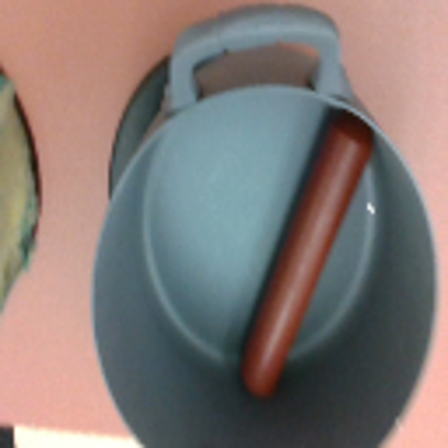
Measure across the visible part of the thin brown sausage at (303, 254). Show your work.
Real size ≈ 1.7 cm
Endpoints: (283, 247), (322, 262)
Apparent size = √((322 − 283)² + (262 − 247)²) = 42 px
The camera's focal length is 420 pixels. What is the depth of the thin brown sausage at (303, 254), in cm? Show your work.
Depth = focal length × real size / apparent size = 420 × 1.7 / 42 = 17.0 cm
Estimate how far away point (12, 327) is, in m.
0.228
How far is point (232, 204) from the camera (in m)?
0.195
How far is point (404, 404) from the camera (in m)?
0.154
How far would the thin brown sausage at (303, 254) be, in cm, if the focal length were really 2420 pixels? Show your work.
Depth = focal length × real size / apparent size = 2420 × 1.7 / 42 = 98.0 cm
